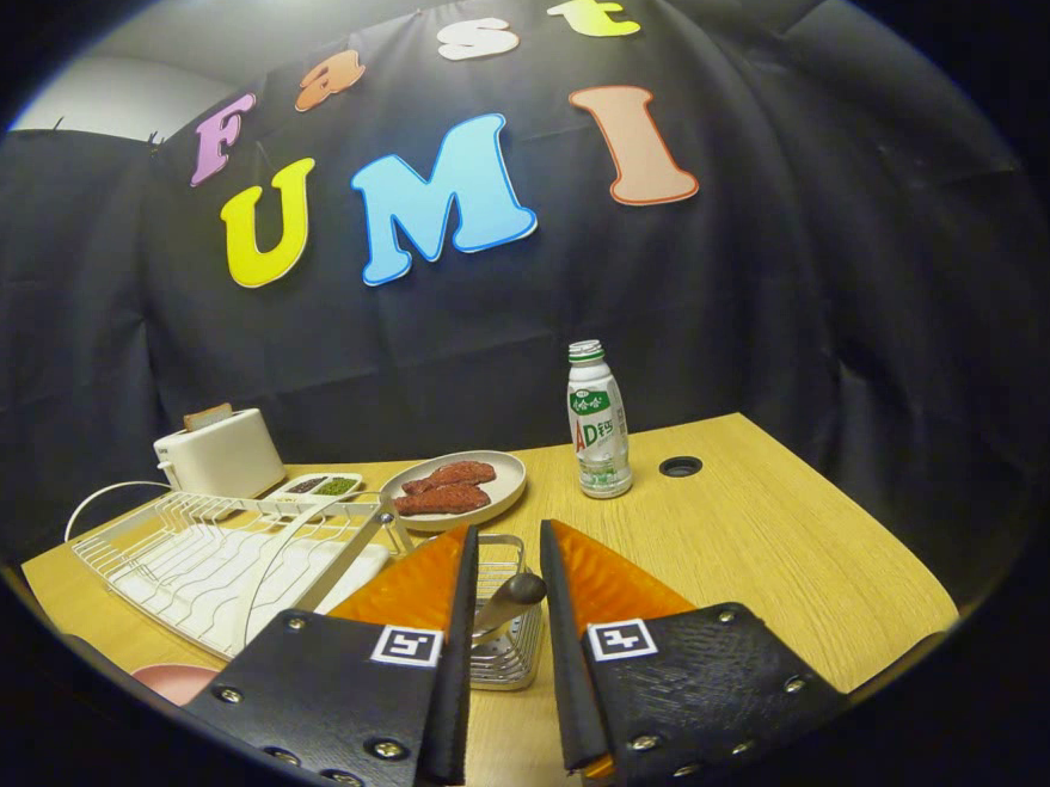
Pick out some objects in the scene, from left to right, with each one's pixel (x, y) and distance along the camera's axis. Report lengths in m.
- white toaster: [235, 455]; 0.546 m
- yellow letter sign: [250, 268]; 0.741 m
- brown meat piece: [449, 498]; 0.454 m
- brown meat piece: [468, 472]; 0.531 m
- blue letter sign: [470, 171]; 0.593 m
- white bottle: [596, 417]; 0.389 m

